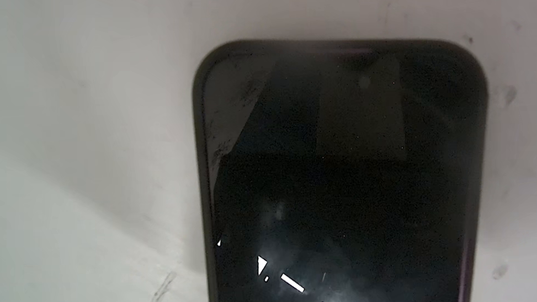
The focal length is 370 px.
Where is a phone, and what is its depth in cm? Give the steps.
Position in the image: (341, 130)
Edges: (206, 263), (472, 263)
Apparent size = 472 - 206 = 266 px
Actual size ≈ 7.8 cm
Distance from the camera = focal length × actual size / apparent size = 370 × 7.8 / 266 = 10.8 cm
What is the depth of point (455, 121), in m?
0.098
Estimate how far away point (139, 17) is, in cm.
10.0
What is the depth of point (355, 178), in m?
0.102
